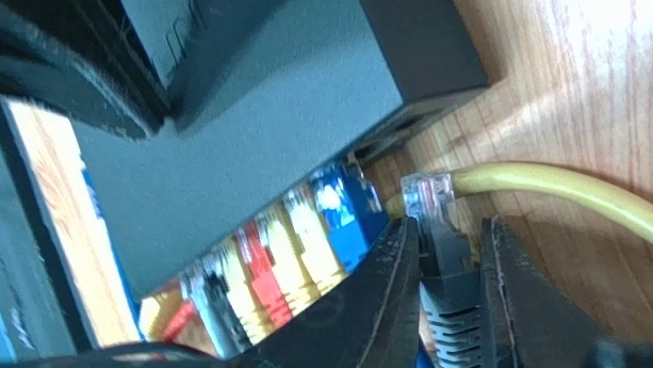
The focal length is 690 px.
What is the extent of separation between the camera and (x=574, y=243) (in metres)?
0.13

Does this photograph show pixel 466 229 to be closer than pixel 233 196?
Yes

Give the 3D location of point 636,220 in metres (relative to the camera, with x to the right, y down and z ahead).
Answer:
(0.056, 0.007, 0.116)

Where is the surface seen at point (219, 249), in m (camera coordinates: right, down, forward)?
(-0.028, 0.018, 0.200)

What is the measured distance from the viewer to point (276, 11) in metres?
0.15

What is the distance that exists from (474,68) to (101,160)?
147 mm

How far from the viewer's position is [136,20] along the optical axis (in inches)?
7.81

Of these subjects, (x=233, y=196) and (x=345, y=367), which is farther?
(x=233, y=196)

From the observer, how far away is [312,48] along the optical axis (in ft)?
0.46

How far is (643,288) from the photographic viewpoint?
124mm

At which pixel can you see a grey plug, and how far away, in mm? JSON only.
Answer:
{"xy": [451, 297], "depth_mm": 135}

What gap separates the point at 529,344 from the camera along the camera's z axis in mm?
79

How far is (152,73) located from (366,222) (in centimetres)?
6.9

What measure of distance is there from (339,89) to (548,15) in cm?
4.3

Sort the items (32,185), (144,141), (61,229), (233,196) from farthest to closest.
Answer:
(32,185)
(61,229)
(144,141)
(233,196)

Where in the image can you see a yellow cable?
[643,226]

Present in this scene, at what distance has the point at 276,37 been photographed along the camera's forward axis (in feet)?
0.49

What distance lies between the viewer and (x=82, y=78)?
6.52 inches

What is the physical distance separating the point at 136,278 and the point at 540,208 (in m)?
0.15
